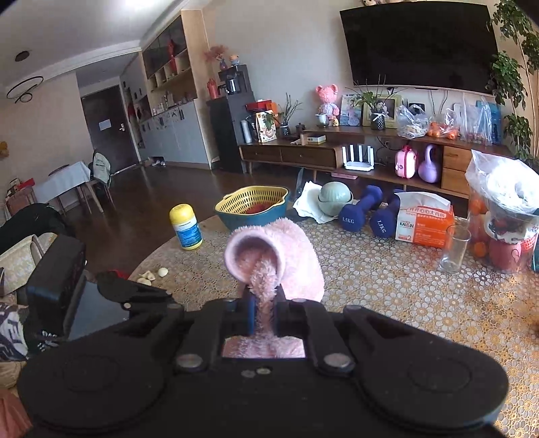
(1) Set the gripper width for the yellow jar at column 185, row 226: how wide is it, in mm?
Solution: 63 mm.
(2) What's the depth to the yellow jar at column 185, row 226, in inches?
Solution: 23.3 in.
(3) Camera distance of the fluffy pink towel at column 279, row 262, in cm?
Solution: 13.4 cm.
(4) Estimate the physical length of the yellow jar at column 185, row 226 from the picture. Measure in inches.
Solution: 4.7 in.
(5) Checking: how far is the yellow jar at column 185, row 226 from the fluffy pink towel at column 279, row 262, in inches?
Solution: 19.7 in.
